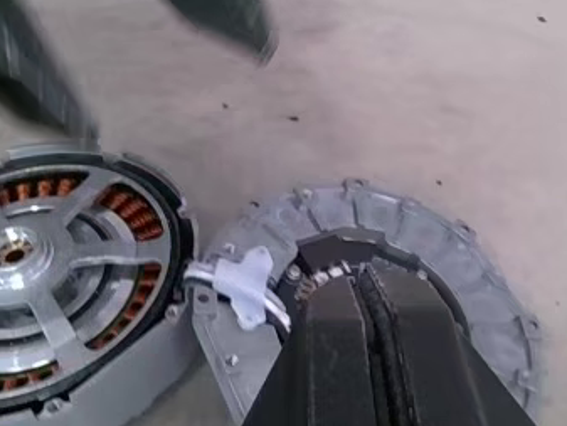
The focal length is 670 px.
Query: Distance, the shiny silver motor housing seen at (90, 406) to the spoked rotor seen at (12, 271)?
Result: Approx. 3.8 centimetres
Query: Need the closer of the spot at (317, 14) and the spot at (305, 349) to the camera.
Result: The spot at (305, 349)
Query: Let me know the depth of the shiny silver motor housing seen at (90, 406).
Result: Approx. 14.6 centimetres
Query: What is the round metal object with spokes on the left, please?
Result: It looks like an electric motor part with copper windings visible between its spokes.
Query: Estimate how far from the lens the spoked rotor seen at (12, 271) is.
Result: Approx. 15.8 centimetres
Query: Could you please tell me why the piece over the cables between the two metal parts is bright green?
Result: That piece isn't green; it is white.
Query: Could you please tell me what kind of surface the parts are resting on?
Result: A plain, pale beige surface with dark specks
